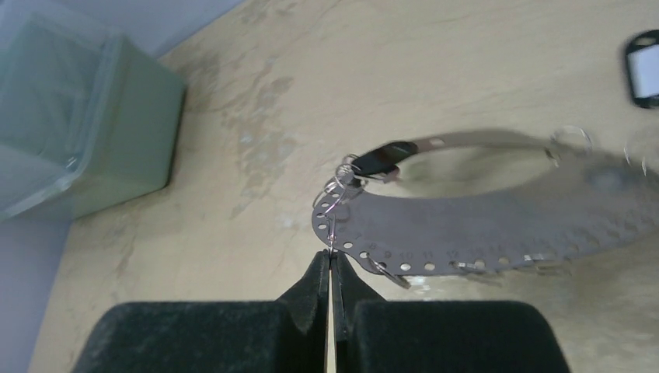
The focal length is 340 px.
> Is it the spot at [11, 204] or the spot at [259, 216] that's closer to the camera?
the spot at [259, 216]
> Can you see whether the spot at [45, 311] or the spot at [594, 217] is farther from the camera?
The spot at [45, 311] is farther.
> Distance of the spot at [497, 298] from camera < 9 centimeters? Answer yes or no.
No
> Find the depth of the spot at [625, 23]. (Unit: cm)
The spot at [625, 23] sits about 20.1 centimeters away.
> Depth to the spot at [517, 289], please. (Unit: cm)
The spot at [517, 289] sits about 19.6 centimeters away.
